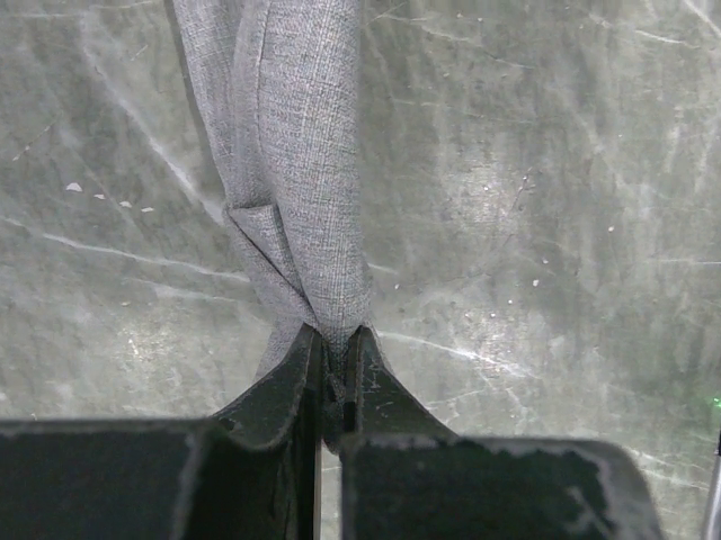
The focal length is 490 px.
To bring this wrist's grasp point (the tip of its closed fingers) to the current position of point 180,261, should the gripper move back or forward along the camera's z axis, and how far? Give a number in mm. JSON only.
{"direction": "forward", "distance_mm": 64}

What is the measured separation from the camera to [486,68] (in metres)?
0.209

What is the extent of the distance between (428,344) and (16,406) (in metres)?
0.192

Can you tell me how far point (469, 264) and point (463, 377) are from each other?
5.8cm

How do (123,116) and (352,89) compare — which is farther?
(123,116)

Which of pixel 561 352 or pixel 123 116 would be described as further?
pixel 561 352

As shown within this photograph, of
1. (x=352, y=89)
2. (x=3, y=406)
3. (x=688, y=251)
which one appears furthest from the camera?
(x=688, y=251)

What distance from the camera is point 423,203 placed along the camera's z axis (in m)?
0.220

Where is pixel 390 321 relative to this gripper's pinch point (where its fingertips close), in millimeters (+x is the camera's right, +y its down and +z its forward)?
(19, 6, 81)

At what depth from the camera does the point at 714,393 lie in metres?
0.263

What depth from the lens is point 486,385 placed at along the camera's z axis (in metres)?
0.245

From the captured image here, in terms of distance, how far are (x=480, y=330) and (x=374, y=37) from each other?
5.56 inches

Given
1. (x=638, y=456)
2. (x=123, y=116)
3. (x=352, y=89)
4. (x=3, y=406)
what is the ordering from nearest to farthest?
(x=352, y=89) → (x=123, y=116) → (x=3, y=406) → (x=638, y=456)

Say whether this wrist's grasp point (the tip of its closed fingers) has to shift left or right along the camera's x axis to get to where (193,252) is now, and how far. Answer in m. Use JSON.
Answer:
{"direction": "left", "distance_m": 0.068}

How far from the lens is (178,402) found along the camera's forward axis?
228 mm

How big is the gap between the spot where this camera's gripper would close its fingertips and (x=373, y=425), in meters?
0.076

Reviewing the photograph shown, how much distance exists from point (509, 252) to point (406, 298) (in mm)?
54

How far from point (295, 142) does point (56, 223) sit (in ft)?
0.423

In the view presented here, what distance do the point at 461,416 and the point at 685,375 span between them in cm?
12.5

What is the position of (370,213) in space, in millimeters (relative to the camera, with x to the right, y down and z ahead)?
(4, -25, 218)

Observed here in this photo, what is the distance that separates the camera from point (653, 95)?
22.0 centimetres

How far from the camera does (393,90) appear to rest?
0.679 ft

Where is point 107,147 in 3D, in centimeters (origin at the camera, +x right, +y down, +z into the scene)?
(-10.3, -5.0, 19.9)

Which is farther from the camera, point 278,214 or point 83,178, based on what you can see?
point 83,178

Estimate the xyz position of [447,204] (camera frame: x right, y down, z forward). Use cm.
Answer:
(4.0, -3.0, 22.1)

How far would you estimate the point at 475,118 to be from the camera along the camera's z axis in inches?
8.41

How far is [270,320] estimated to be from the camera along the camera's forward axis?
0.734 feet
